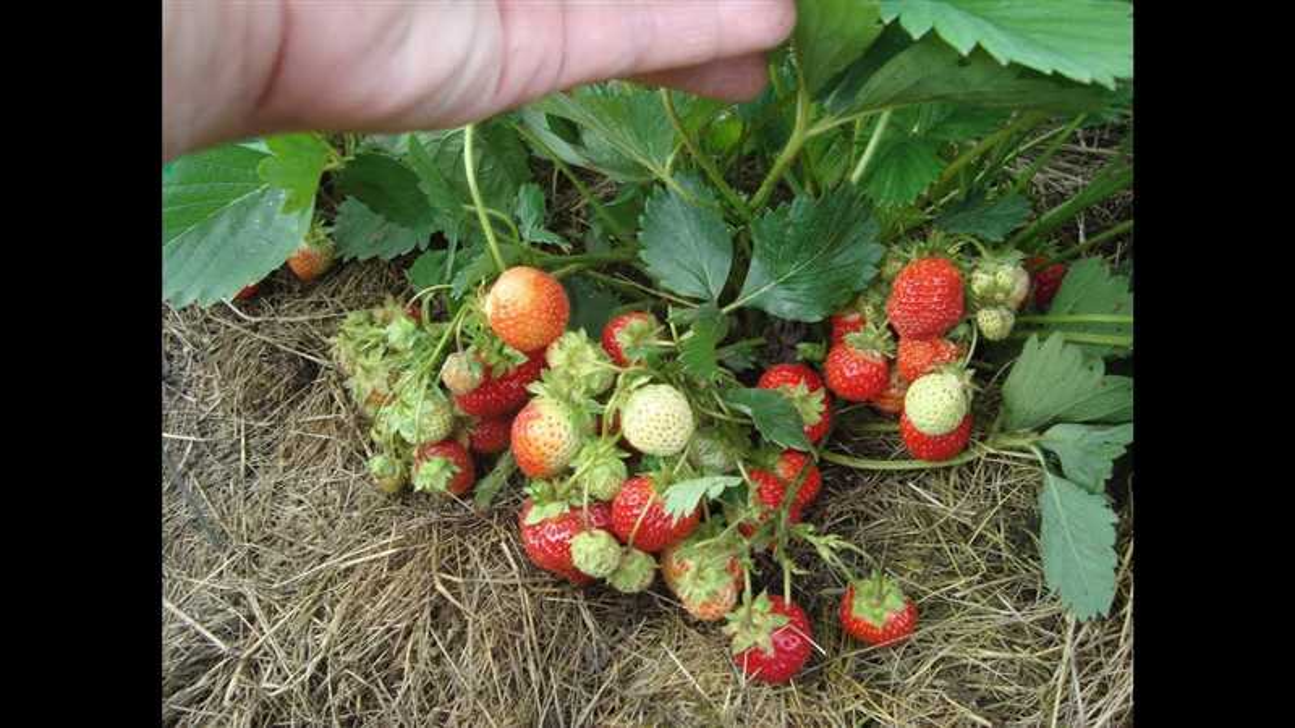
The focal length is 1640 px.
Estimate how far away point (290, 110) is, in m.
0.50
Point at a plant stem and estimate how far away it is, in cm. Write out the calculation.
Pixel: (478, 198)
Edge pixels: (463, 128), (501, 272)
Span in pixels = √((501 - 463)² + (272 - 128)²) = 149 px
True span ≈ 5.5 cm
Depth = focal length × true span / span in pixels = 1640 × 5.5 / 149 = 60.5 cm
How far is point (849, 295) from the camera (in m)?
0.59
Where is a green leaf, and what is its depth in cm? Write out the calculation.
Pixel: (947, 81)
Edge pixels: (847, 75), (1099, 94)
Span in pixels = √((1099 - 847)² + (94 - 75)²) = 253 px
True span ≈ 7.6 cm
Depth = focal length × true span / span in pixels = 1640 × 7.6 / 253 = 49.3 cm
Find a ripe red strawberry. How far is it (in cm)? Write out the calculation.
Pixel: (559, 536)
Edge pixels: (526, 552), (609, 510)
Span in pixels = √((609 - 526)² + (552 - 510)²) = 93 px
True span ≈ 3.4 cm
Depth = focal length × true span / span in pixels = 1640 × 3.4 / 93 = 60.0 cm
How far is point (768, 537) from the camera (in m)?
0.60
